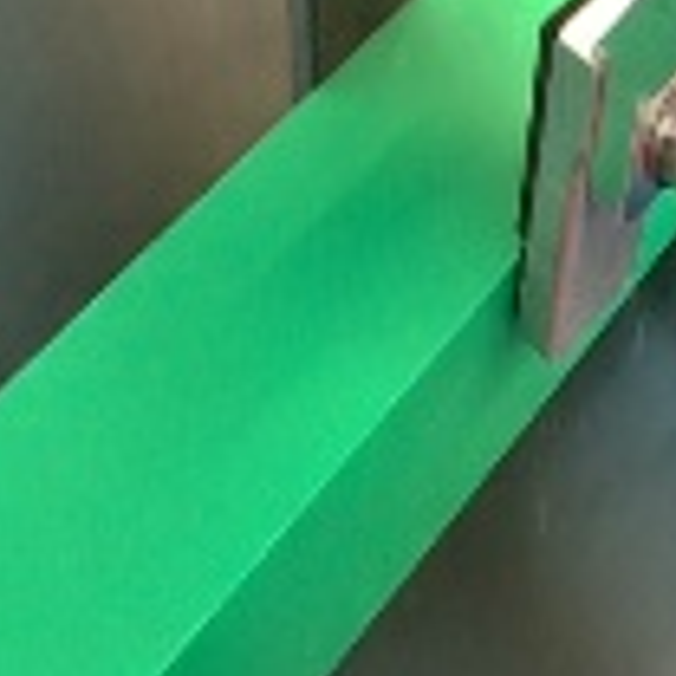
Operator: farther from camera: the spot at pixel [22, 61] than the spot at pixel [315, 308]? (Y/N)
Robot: Y
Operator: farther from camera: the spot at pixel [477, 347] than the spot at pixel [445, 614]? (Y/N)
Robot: N
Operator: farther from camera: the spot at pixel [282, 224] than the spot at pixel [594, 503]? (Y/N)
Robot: N
